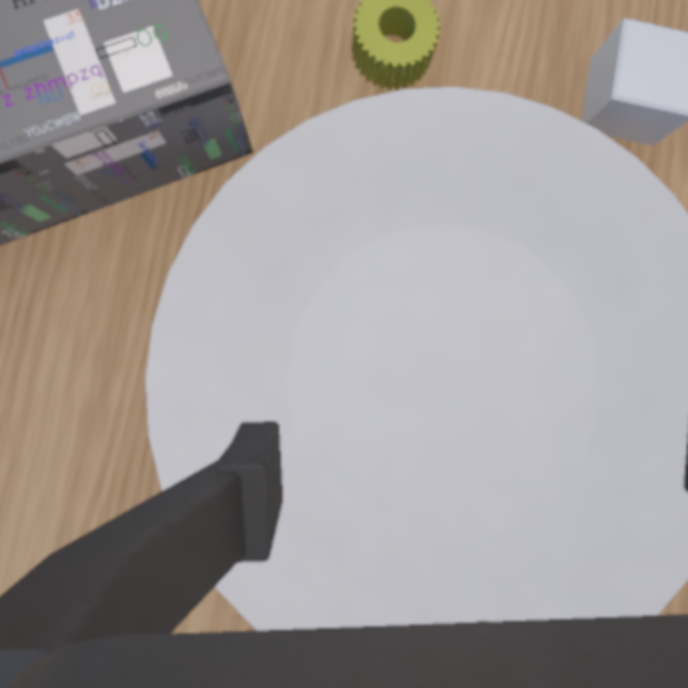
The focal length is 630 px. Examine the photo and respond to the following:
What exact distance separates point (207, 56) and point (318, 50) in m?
0.072

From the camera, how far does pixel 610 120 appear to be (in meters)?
0.220

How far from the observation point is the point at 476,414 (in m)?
0.222

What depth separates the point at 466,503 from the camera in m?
0.220

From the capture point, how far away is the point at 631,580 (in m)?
0.205

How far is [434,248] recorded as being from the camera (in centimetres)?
22.5

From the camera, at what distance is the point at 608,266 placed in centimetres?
22.0

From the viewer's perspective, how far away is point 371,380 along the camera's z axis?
22.2 cm

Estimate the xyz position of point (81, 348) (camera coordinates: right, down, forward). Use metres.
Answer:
(-0.091, 0.001, 0.223)

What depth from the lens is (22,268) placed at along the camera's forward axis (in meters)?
0.224

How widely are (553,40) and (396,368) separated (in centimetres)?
14.1

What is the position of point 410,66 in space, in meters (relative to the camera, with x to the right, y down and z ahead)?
(0.023, -0.097, 0.215)

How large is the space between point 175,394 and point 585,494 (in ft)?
0.472
